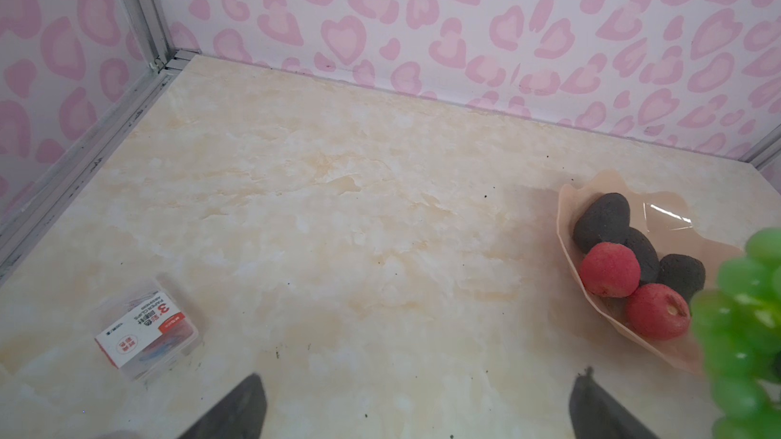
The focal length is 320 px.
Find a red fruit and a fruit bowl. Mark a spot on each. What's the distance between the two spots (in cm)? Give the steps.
Red fruit: pixel (609, 267), depth ≈ 33.6 cm
Fruit bowl: pixel (660, 216), depth ≈ 44.2 cm
Offset in the image plane ≈ 14.3 cm
Depth offset = 44.2 − 33.6 = 10.6 cm
Total distance = √(offset in the image plane² + depth offset²) = √(14.3² + 10.6²) = 17.8 cm
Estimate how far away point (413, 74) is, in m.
0.58
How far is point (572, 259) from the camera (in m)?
0.36
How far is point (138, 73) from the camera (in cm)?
51.0
